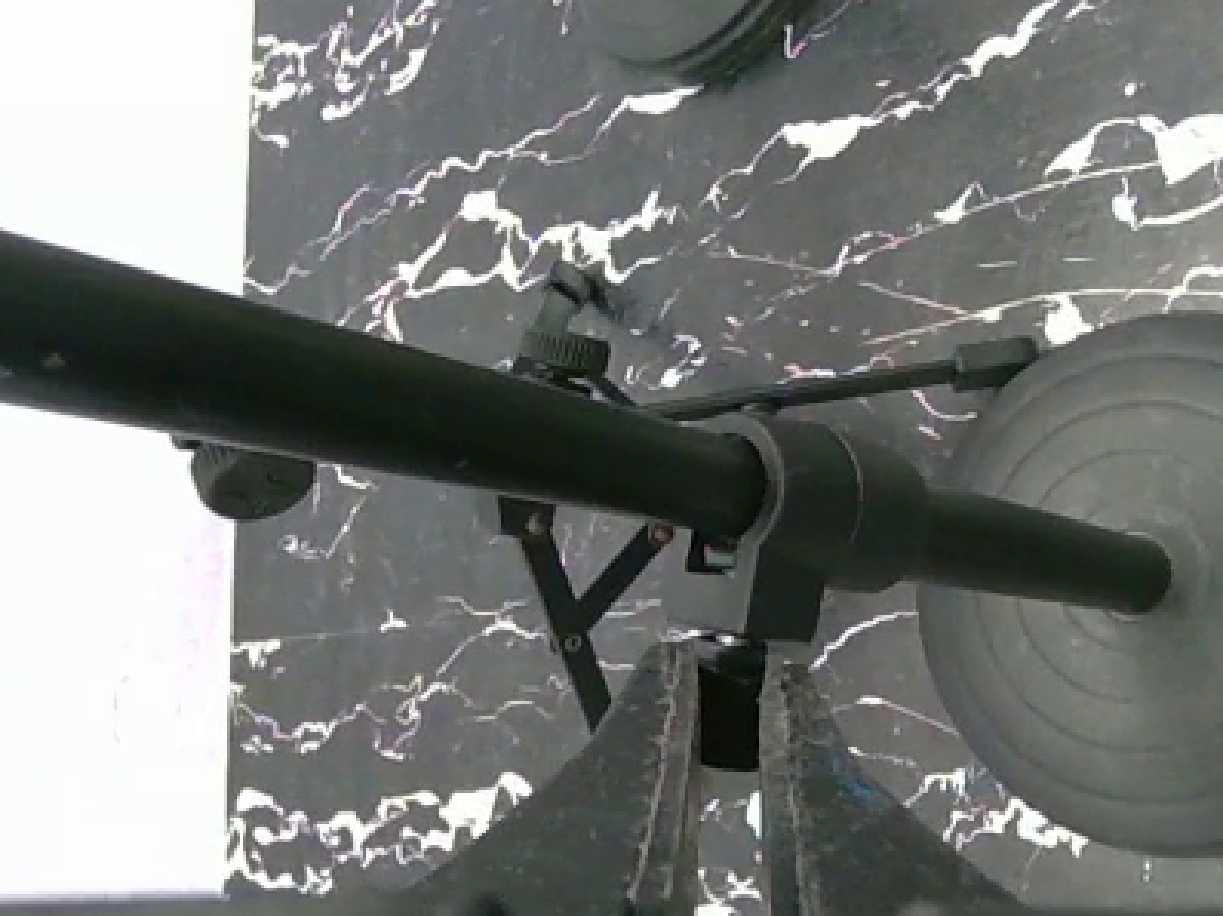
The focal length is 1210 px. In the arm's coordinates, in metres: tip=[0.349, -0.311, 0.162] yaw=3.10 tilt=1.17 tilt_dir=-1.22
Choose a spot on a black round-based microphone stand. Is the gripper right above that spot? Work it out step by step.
Black round-based microphone stand: pixel (1190, 564)
Spot straight below the gripper: (1159, 697)
Offset right in the picture ≈ 0.009 m
Offset up in the picture ≈ 0.027 m
Picture right, in the arm's axes = (cos(yaw), sin(yaw)) = (cos(3.10), sin(3.10)) = (-0.999, 0.042)
Picture up, in the arm's axes = (-sin(yaw), cos(yaw)) = (-0.042, -0.999)
Move = offset right × picture right + offset up × picture up = 0.009 × (-0.999, 0.042) + 0.027 × (-0.042, -0.999) = (-0.010, -0.027) m
New position = tip + move = (0.349, -0.311) + (-0.010, -0.027) = (0.339, -0.338) m
Length of the move = √((-0.010)² + (-0.027)²) = 0.029 m
Lined up (within 0.02 m)? 0.029 ≥ 0.02, so no
